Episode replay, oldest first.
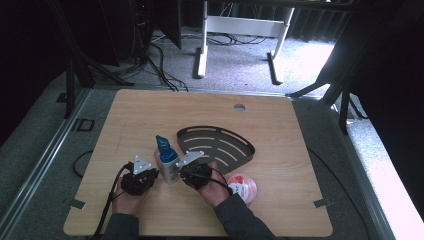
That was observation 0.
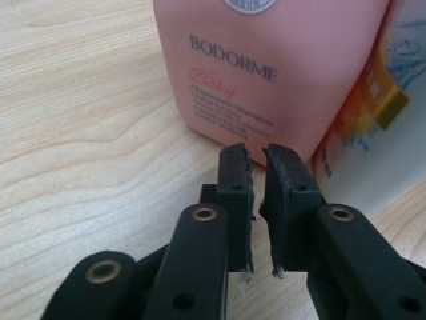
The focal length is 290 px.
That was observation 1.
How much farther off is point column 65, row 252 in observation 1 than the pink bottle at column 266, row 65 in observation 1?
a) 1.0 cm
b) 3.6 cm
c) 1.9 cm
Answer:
b)
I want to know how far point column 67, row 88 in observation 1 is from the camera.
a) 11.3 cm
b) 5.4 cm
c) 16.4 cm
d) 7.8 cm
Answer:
c)
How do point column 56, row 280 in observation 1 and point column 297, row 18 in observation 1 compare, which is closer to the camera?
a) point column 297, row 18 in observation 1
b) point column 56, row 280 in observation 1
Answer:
a)
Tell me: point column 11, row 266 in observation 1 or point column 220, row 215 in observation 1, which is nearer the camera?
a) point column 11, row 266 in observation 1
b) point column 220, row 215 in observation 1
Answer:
b)
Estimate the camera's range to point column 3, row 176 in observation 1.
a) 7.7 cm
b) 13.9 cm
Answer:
b)
